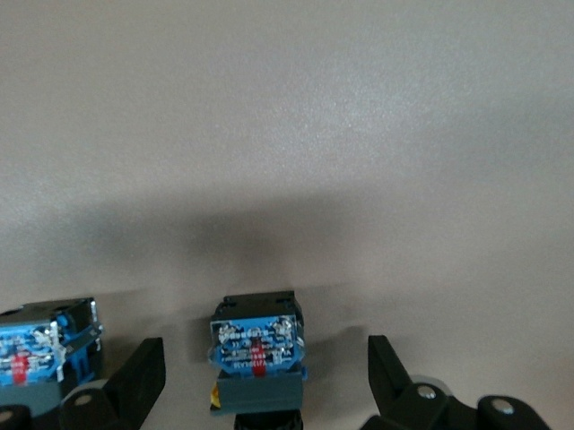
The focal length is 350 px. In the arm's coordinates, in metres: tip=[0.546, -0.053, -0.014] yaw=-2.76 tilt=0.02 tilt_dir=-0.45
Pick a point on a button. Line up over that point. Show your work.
Button: at (256, 350)
Going straight down, the gripper lands at: (266, 342)
Error right in the image ≈ -0.002 m
Error up in the image ≈ 0.011 m (measured parallel to the ground, though from here the point appears below the landing spot)
Image right, in the arm's axes = (cos(yaw), sin(yaw)) = (cos(-2.76), sin(-2.76)) = (-0.928, -0.372)
Image up, in the arm's axes = (-sin(yaw), cos(yaw)) = (0.372, -0.928)
Move = error right × image right + error up × image up = -0.002 × (-0.928, -0.372) + 0.011 × (0.372, -0.928) = (0.006, -0.009) m
New position = tip + move = (0.546, -0.053) + (0.006, -0.009) = (0.552, -0.062) m
Distance to move = √(0.006² + (-0.009)²) = 0.011 m
Lined up already (within 0.02 m)? 0.011 < 0.02, so yes
